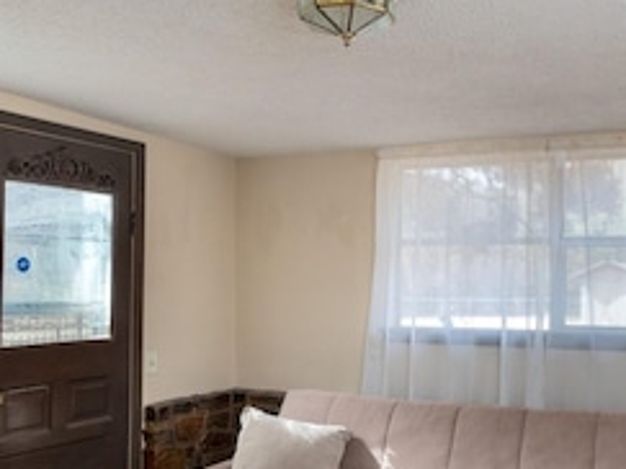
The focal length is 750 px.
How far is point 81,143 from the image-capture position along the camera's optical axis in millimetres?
3784

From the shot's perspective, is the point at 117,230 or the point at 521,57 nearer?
the point at 521,57

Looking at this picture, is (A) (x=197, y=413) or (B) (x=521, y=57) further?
(A) (x=197, y=413)

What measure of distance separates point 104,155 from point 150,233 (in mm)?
455

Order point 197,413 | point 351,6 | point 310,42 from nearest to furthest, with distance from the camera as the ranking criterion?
point 351,6
point 310,42
point 197,413

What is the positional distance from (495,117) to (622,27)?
1161mm

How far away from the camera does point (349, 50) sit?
8.59 feet

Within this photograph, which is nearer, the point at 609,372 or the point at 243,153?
the point at 609,372

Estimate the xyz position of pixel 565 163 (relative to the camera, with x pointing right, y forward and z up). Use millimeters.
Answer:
(1257, 3588, 352)

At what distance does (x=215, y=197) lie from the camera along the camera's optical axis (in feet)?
14.9

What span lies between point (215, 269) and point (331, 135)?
3.72 ft

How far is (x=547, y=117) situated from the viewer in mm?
3326

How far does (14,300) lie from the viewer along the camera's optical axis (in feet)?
11.3

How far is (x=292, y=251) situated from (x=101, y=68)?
178 cm

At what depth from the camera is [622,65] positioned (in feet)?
8.45

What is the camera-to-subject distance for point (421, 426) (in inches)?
131

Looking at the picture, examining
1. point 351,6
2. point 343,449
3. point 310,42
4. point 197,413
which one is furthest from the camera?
point 197,413

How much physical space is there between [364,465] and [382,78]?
171 centimetres

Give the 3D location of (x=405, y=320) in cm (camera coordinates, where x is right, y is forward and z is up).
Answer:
(51, 394, -46)

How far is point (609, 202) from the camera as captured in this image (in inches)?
136

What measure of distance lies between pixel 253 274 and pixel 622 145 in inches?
89.5

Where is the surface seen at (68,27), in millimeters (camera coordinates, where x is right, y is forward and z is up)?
(-716, 2560, 618)

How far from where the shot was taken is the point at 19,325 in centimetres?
347
